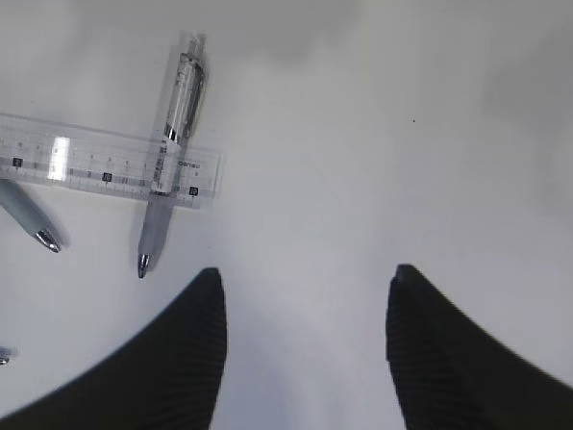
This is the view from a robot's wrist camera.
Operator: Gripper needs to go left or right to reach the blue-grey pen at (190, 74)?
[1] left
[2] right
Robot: 1
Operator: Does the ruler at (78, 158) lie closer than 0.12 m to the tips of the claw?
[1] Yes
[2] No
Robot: 2
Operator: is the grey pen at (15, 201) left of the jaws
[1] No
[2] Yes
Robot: 2
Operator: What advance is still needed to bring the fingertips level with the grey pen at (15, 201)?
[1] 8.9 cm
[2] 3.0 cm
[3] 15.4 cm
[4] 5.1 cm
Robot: 3
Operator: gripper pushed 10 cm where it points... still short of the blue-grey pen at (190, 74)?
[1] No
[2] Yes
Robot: 2
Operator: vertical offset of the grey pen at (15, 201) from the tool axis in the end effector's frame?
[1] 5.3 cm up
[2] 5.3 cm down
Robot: 2
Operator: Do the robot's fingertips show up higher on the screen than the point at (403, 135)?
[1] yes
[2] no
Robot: 2
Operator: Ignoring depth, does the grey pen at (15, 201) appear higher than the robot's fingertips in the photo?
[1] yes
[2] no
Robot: 1
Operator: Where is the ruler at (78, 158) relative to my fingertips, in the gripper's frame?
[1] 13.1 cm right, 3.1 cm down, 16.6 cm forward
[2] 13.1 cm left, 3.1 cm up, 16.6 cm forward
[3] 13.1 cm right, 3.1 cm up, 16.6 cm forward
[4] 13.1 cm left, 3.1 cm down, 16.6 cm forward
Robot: 4
